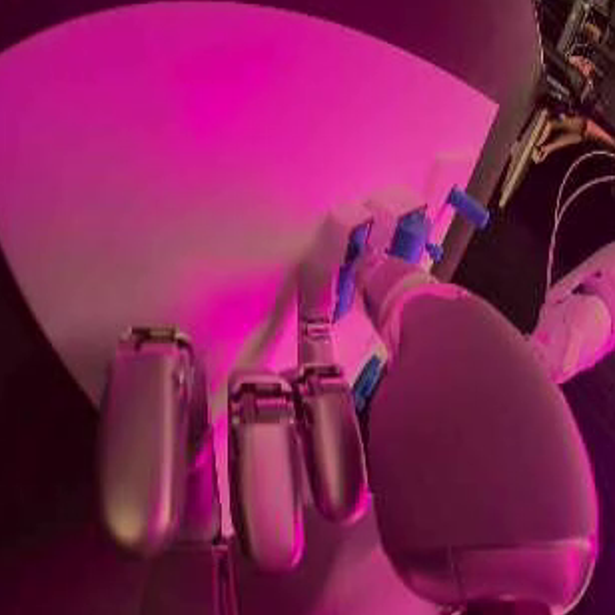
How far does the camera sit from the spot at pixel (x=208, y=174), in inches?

2.8 inches or so.

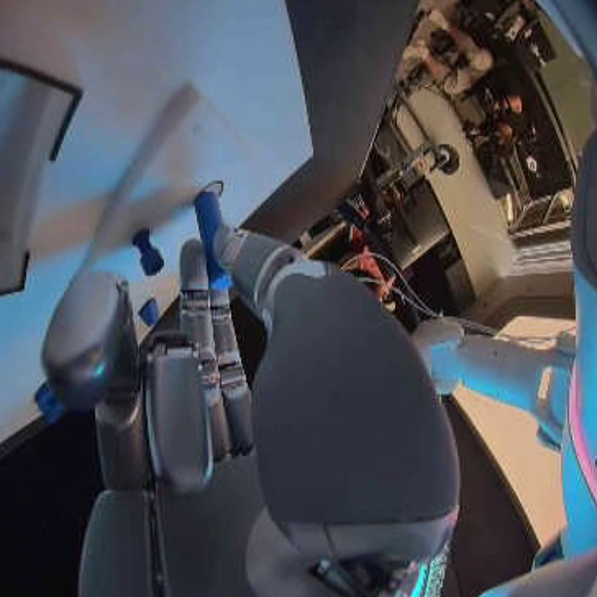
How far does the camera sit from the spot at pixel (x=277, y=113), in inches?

4.9 inches or so.

